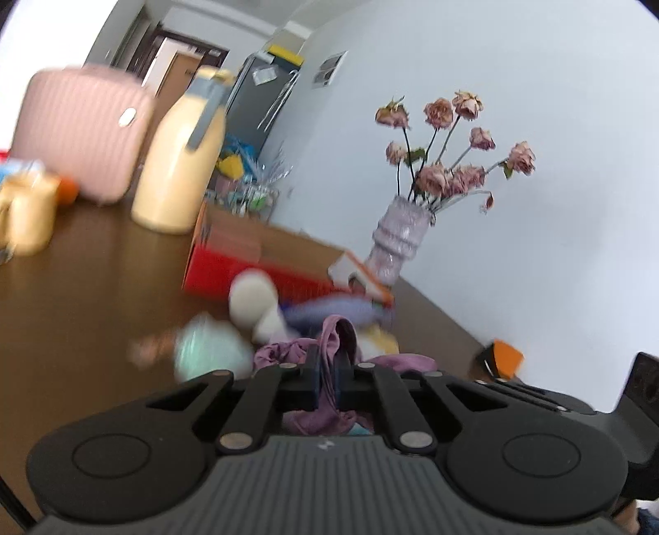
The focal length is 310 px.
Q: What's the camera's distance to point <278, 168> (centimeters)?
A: Approximately 242.1 centimeters.
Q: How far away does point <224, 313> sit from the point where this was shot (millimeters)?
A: Its depth is about 380 millimeters.
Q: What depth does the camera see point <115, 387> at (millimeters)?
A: It's roughly 197 millimeters from the lens.
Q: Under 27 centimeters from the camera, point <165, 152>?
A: no
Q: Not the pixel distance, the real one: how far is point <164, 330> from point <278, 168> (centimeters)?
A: ~233.5 centimeters
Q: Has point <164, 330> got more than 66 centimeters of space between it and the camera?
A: no
